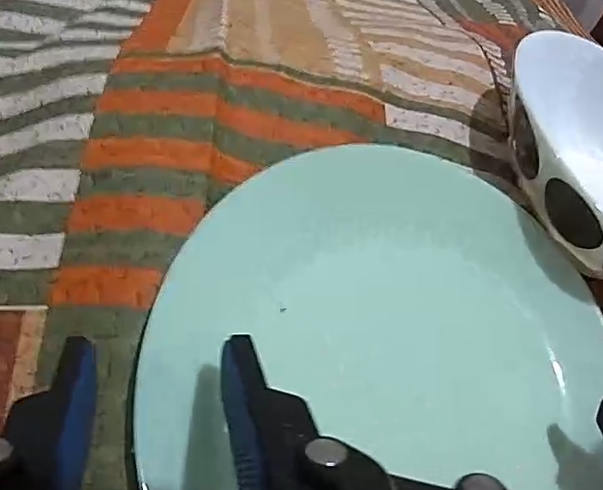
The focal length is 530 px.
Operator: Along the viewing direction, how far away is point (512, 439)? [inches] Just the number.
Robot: 6.5
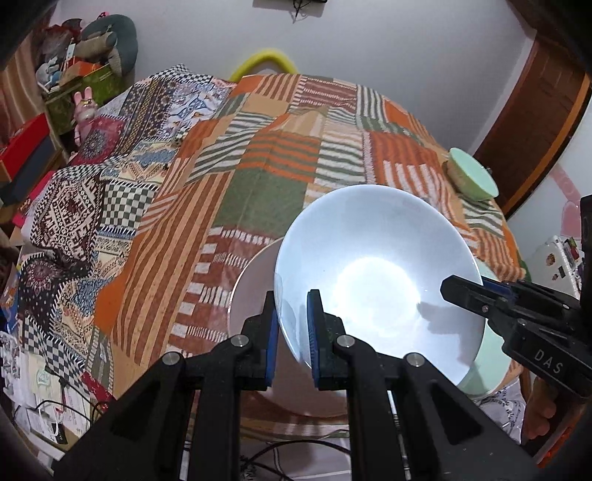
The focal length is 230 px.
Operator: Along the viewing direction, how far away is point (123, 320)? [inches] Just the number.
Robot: 7.9
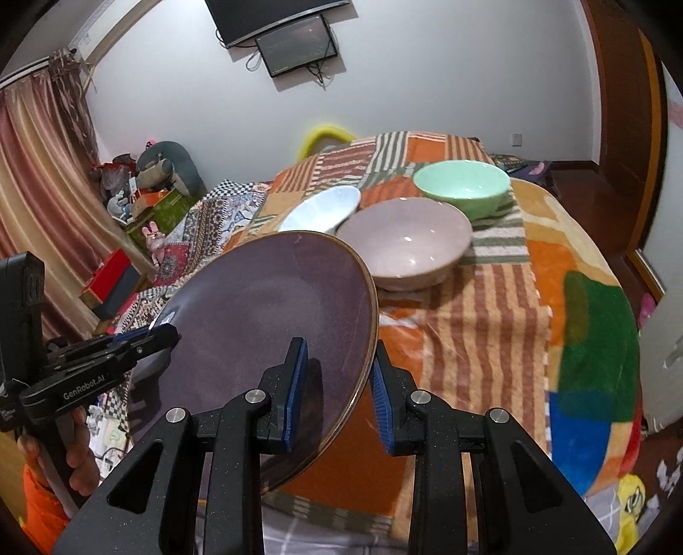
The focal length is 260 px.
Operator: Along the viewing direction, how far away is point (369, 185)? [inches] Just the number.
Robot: 23.2
